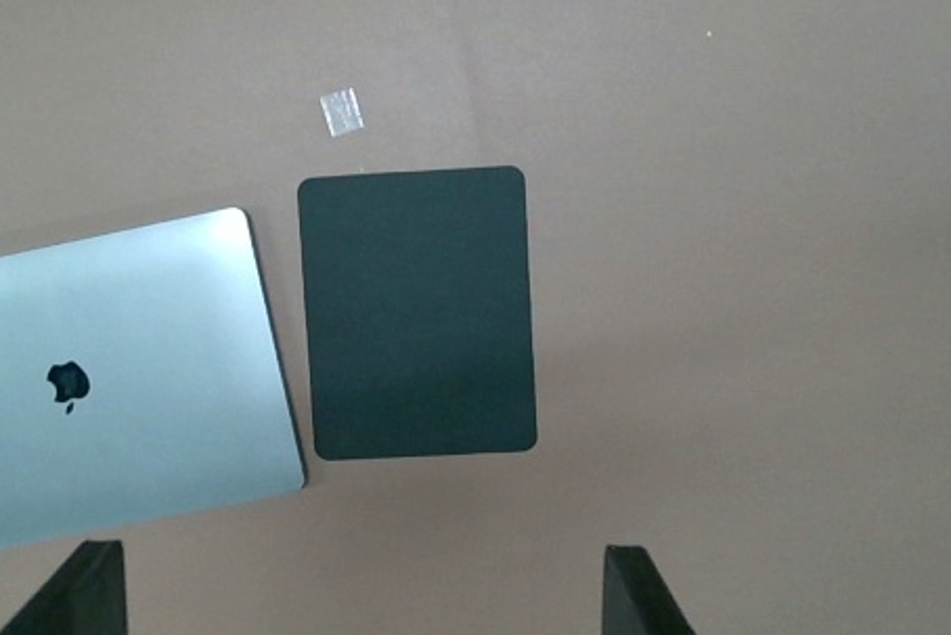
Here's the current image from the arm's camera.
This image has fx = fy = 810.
Operator: Determine how far the end effector tips are from the small pale scrap @ (344,112).
Robot: 45.0cm.
